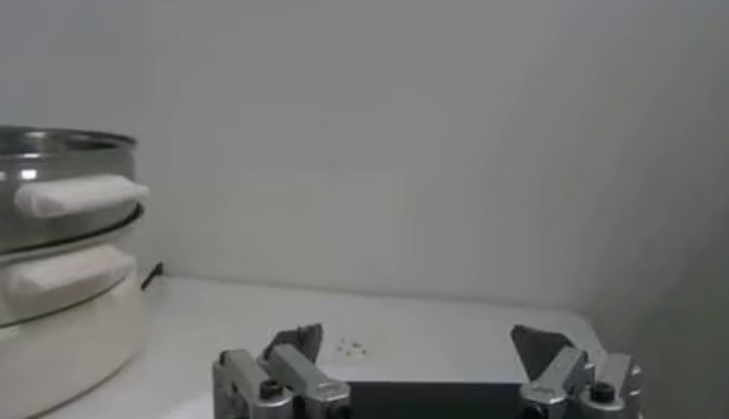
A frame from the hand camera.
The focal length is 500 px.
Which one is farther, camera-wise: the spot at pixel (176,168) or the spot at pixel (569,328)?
spot at pixel (176,168)
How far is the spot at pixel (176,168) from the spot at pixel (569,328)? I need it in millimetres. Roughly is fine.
583
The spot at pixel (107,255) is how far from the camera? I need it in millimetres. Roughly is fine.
428
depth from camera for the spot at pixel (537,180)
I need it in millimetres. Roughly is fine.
626
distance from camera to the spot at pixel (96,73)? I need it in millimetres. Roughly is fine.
732
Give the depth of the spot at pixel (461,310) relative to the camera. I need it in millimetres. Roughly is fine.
681
